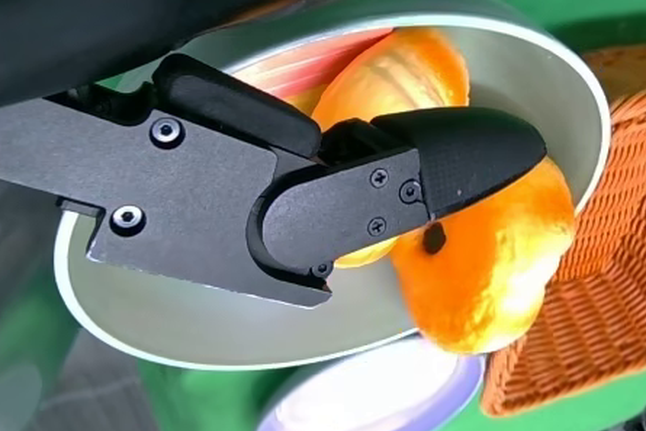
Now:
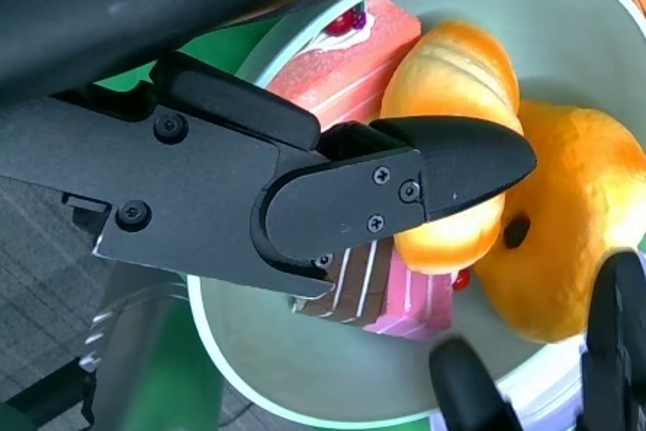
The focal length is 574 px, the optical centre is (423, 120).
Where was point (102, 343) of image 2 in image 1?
out of view
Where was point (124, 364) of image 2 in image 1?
out of view
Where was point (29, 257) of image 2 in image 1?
out of view
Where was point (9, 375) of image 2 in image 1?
out of view
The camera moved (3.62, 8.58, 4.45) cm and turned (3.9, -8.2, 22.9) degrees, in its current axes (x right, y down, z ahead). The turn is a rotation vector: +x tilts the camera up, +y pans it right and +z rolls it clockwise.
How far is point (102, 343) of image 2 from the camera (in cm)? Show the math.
In image 1: out of view, so can't triangulate
Depth by eye ≈ 44.4 cm
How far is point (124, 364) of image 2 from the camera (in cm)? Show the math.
In image 1: out of view, so can't triangulate
Depth by eye ≈ 42.2 cm
